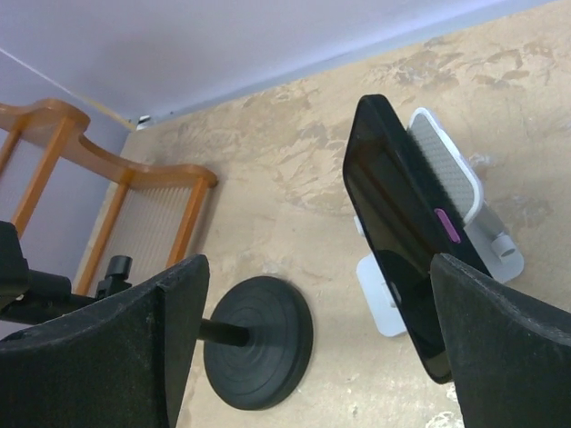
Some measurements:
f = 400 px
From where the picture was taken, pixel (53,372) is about 3 in away.
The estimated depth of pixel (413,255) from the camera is 8 in.
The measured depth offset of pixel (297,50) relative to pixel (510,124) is 7 in.
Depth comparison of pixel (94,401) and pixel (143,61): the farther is pixel (143,61).
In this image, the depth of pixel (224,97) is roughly 21 in.
